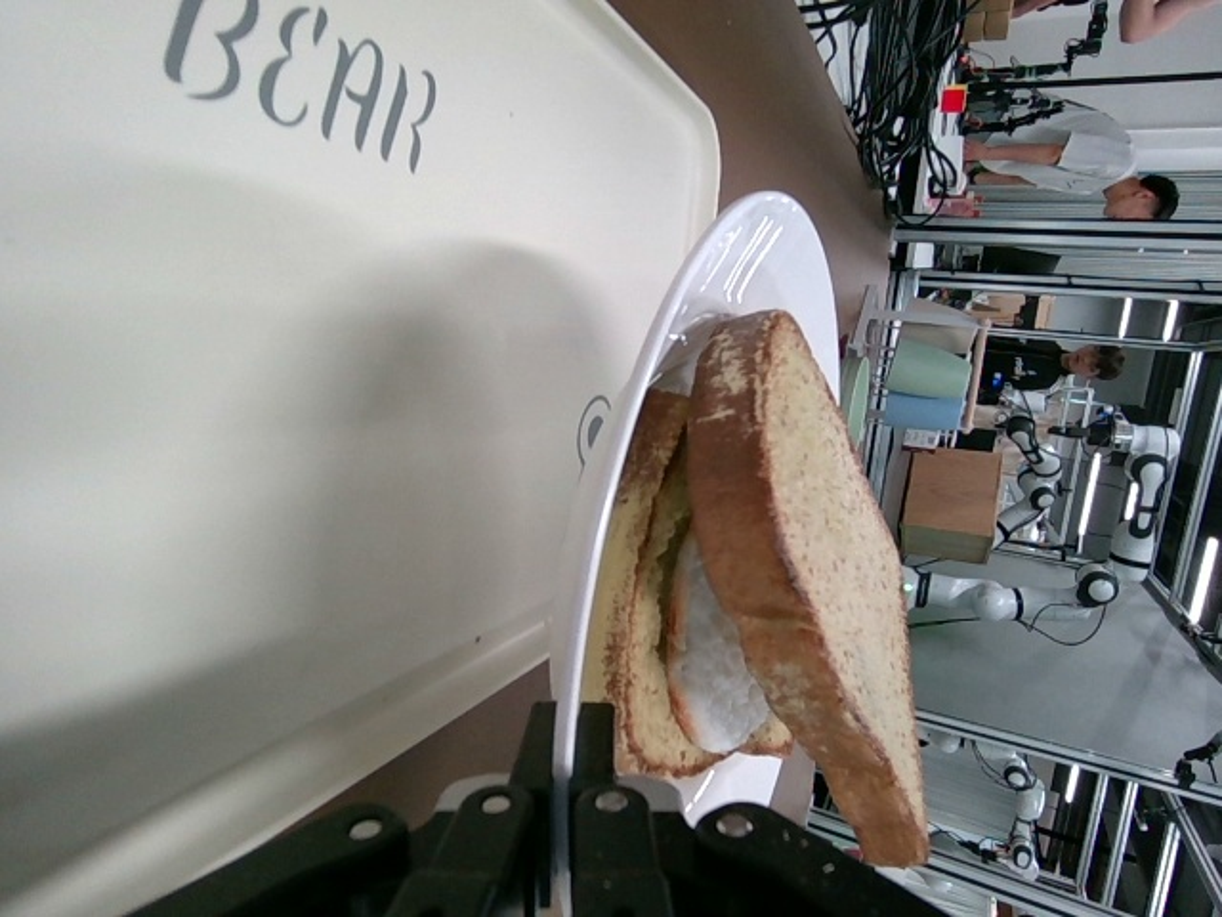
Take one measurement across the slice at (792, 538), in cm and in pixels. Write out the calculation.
Physical size ≈ 14.9 cm
Edges: (710, 341), (925, 858)
Apparent size = sqrt((925 - 710)^2 + (858 - 341)^2) = 560 px
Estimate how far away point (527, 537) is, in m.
0.31
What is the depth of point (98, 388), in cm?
14.6
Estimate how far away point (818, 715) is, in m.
0.17
